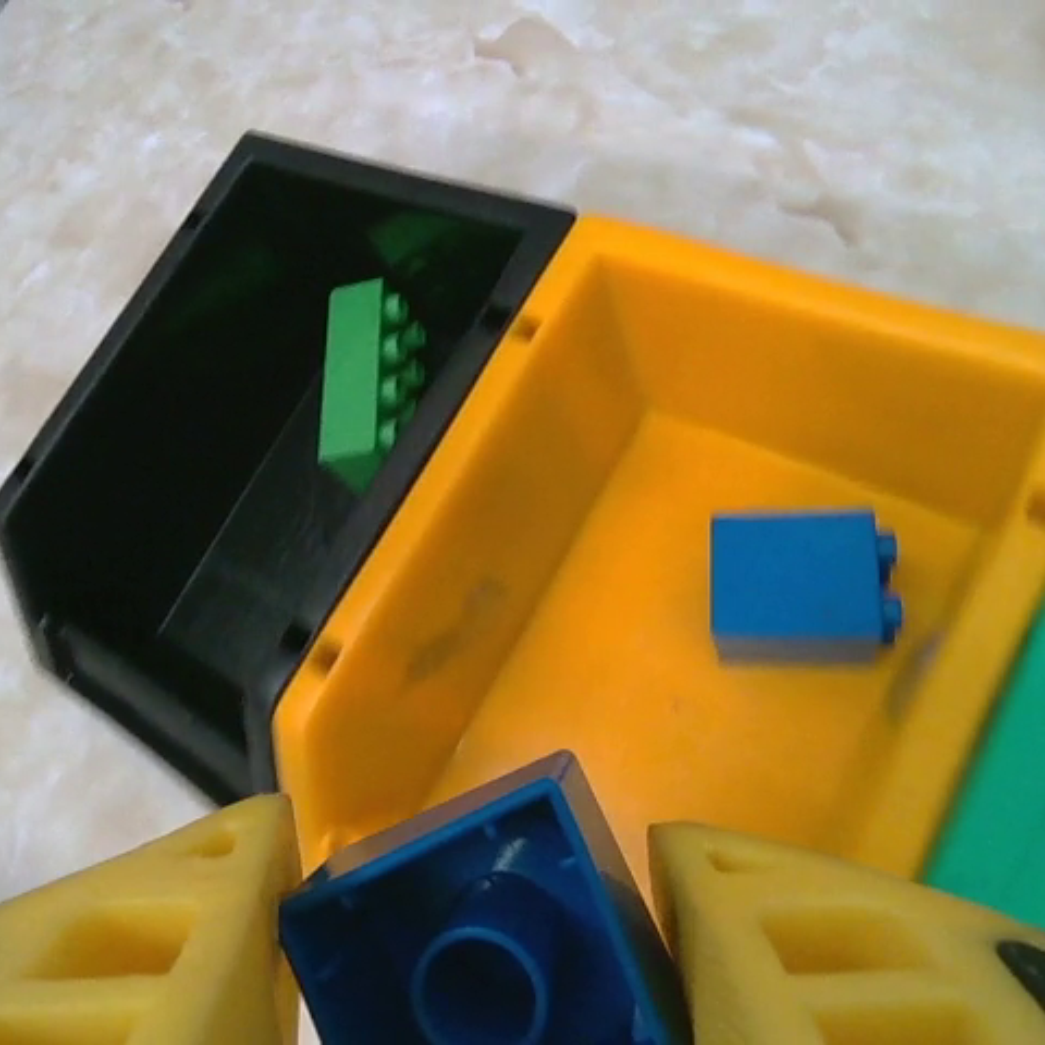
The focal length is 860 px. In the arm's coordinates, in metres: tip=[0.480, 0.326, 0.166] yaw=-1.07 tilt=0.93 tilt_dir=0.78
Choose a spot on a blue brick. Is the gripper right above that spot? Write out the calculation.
Blue brick: pixel (451, 969)
Spot straight below the gripper: (472, 855)
Offset right in the picture ~ -0.001 m
Offset up in the picture ~ -0.012 m
Picture right, in the arm's axes = (cos(yaw), sin(yaw)) = (cos(-1.07), sin(-1.07)) = (0.480, -0.877)
Picture up, in the arm's axes = (-sin(yaw), cos(yaw)) = (0.877, 0.480)
Move = offset right * picture right + offset up * picture up = -0.001 * (0.480, -0.877) + (-0.012) * (0.877, 0.480) = (-0.011, -0.005) m
Target = tip + move = (0.480, 0.326) + (-0.011, -0.005) = (0.469, 0.321) m
Distance to move = sqrt((-0.011)**2 + (-0.005)**2) = 0.012 m
Lined up (within 0.02 m)? 0.012 < 0.02, so yes
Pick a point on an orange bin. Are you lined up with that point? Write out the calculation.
Orange bin: pixel (488, 545)
Spot straight below the gripper: (472, 855)
Offset right in the picture ~ -0.029 m
Offset up in the picture ~ 0.078 m
Picture right, in the arm's axes = (cos(yaw), sin(yaw)) = (cos(-1.07), sin(-1.07)) = (0.480, -0.877)
Picture up, in the arm's axes = (-sin(yaw), cos(yaw)) = (0.877, 0.480)
Move = offset right * picture right + offset up * picture up = -0.029 * (0.480, -0.877) + 0.078 * (0.877, 0.480) = (0.054, 0.063) m
Target = tip + move = (0.480, 0.326) + (0.054, 0.063) = (0.534, 0.389) m
Distance to move = sqrt(0.054**2 + 0.063**2) = 0.083 m
Lined up (within 0.02 m)? 0.083 >= 0.02, so no
